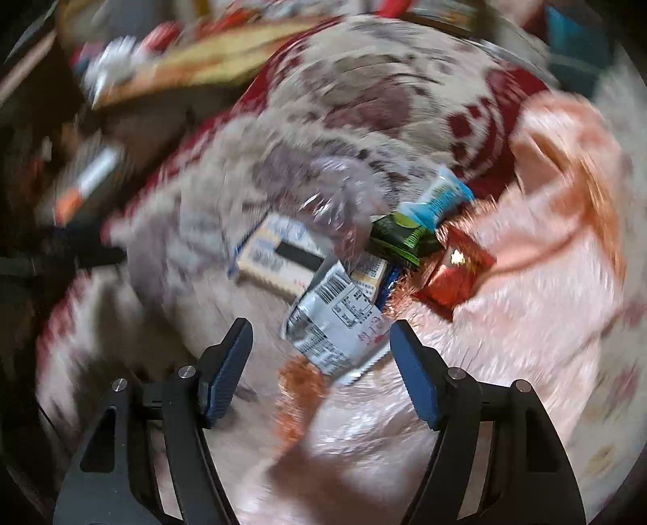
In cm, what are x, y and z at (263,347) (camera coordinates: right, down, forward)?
(-4.1, 5.9, 16.7)

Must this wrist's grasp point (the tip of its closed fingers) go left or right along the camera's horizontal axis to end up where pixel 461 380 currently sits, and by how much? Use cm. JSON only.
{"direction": "right", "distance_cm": 4.5}

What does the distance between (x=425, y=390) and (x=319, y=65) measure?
402 millimetres

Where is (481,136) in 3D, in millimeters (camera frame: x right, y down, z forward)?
(192, -153, 224)

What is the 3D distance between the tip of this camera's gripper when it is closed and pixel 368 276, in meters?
0.07

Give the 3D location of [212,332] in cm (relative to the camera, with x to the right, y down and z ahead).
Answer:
(-7.7, 4.8, 16.0)

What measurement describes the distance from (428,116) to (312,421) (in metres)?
0.33

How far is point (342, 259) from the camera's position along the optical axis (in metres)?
0.16

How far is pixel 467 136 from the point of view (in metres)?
0.23

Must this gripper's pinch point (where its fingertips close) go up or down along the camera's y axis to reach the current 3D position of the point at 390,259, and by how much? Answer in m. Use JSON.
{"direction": "up", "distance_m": 0.040}

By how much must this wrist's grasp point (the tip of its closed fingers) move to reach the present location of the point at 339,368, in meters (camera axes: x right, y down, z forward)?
(0.010, 0.029, 0.018)

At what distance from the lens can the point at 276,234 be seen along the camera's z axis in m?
0.19

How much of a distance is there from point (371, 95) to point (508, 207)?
223 mm

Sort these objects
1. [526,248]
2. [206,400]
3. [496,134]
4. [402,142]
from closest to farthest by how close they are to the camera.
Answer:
[206,400], [526,248], [496,134], [402,142]

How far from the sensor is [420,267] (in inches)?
7.77

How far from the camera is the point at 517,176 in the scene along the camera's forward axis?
19.8 cm

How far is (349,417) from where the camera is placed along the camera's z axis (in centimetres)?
12.4

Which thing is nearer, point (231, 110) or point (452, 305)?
point (452, 305)

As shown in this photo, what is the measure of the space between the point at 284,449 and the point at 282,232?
162mm

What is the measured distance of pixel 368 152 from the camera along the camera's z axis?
25.2 centimetres

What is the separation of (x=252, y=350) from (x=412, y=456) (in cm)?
12.5

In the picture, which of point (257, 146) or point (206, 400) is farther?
point (257, 146)

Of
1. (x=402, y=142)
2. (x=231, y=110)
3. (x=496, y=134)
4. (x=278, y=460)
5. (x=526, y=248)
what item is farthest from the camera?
(x=231, y=110)

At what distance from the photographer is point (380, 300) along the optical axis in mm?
183

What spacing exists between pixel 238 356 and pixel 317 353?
0.204 ft

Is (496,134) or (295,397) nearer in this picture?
(295,397)

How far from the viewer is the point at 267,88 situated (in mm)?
337
